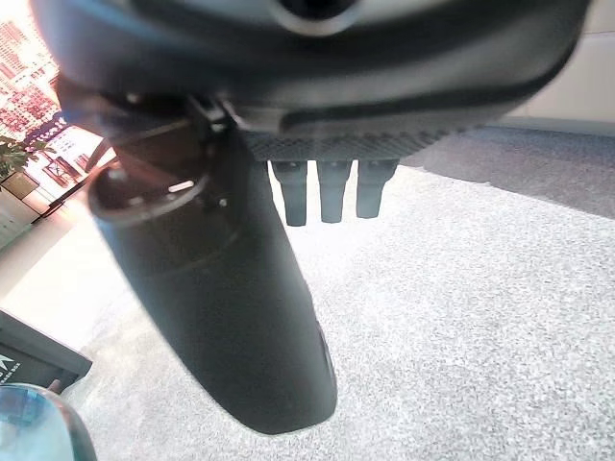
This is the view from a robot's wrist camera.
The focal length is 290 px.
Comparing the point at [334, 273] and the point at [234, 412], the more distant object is the point at [334, 273].
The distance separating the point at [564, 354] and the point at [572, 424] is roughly 7.8 cm.
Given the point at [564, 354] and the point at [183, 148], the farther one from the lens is the point at [564, 354].
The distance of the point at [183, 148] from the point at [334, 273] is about 60.1 cm.
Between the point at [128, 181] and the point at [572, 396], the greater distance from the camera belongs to the point at [572, 396].
